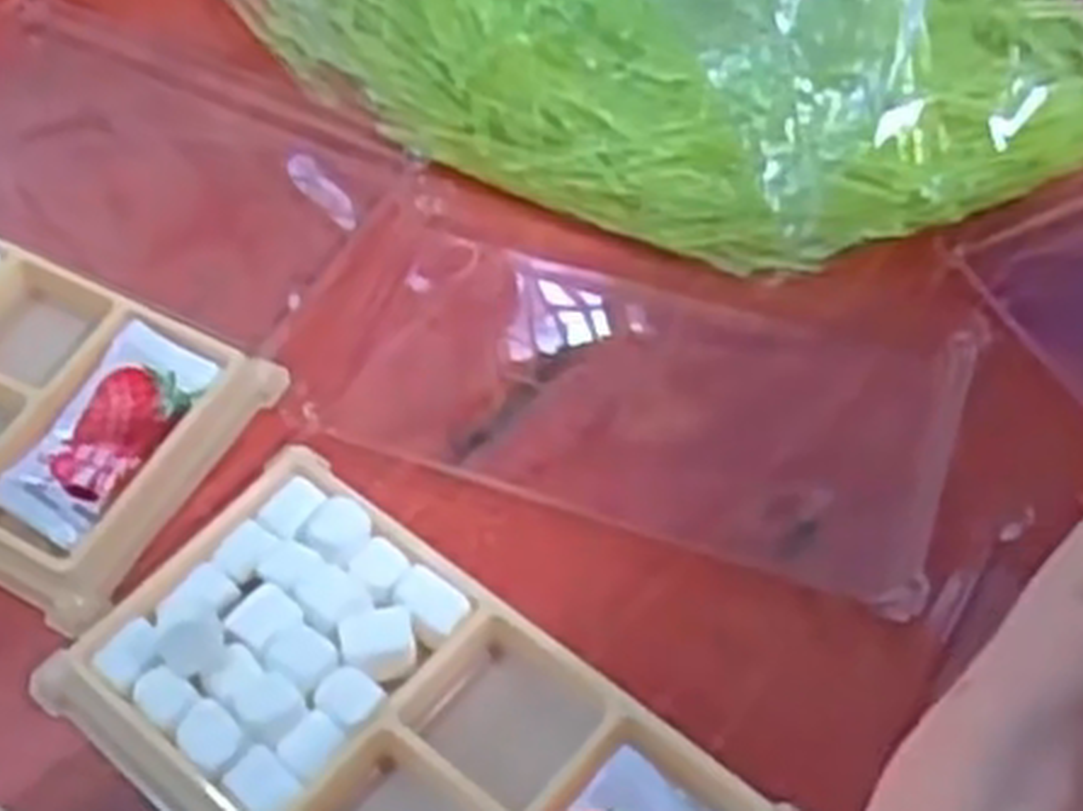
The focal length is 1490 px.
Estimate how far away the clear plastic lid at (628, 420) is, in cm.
34.6
